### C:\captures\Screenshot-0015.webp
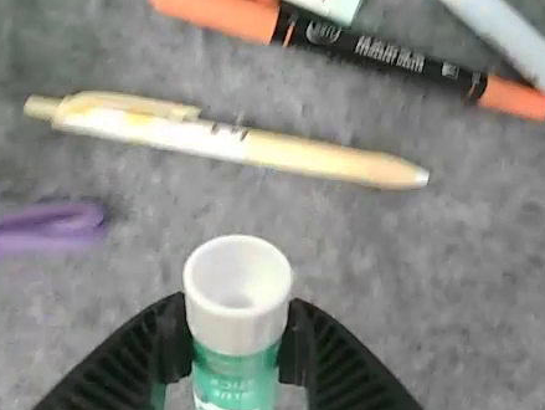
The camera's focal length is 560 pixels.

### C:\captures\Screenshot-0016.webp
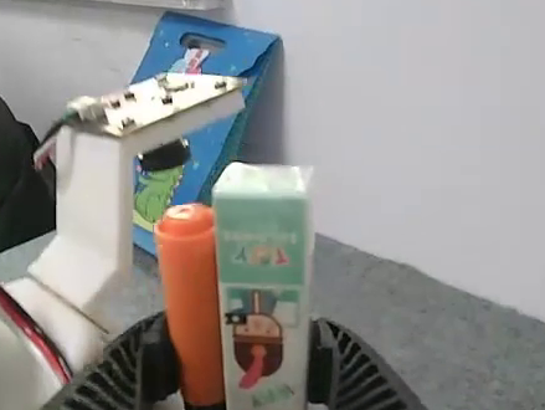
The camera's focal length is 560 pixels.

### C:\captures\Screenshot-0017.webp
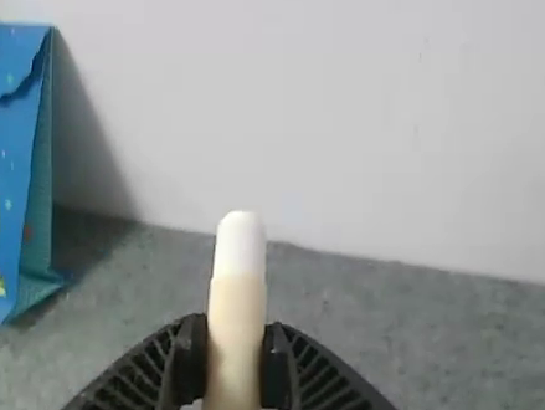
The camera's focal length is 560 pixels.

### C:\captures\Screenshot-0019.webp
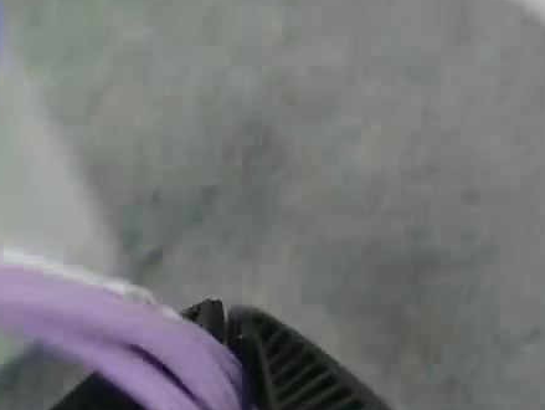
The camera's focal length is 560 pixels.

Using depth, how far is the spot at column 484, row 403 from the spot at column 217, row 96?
It's about 22.5 cm.

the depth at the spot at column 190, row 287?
Roughly 28.4 cm.

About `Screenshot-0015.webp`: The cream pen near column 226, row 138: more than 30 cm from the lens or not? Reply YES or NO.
NO

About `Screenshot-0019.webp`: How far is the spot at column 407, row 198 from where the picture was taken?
About 32.7 cm from the camera.

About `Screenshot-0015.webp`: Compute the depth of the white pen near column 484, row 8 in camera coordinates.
I'd estimate 19.0 cm.

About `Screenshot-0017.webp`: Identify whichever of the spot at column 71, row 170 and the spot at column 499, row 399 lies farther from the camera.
Farther: the spot at column 71, row 170

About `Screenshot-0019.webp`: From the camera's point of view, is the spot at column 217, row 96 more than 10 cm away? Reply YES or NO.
YES

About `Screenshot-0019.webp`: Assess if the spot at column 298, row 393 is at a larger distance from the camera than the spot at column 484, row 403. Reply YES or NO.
NO

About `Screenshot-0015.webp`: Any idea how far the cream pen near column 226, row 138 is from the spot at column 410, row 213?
My estimate is 7.8 cm.

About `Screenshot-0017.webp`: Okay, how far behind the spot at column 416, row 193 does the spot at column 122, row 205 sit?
Roughly 17.8 cm farther from the camera.

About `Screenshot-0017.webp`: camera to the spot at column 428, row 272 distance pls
I'd estimate 44.9 cm.

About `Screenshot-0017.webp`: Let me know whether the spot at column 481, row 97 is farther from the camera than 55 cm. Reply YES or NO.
NO

